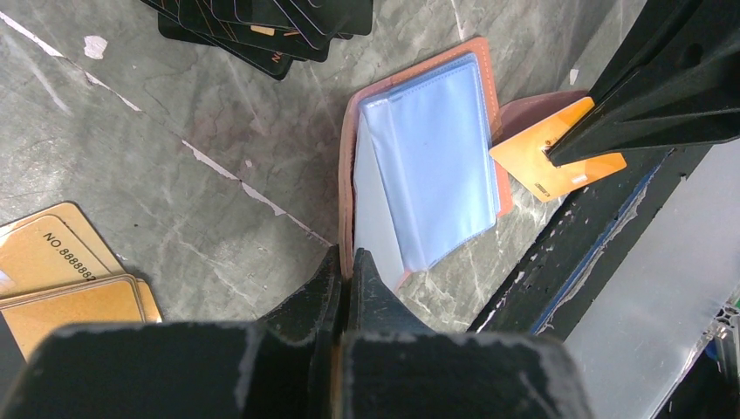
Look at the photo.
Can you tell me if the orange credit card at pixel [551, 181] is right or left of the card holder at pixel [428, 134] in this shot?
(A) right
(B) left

A

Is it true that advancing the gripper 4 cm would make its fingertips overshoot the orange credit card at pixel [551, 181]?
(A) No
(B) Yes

A

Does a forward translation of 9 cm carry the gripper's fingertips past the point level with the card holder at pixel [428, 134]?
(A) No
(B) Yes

B

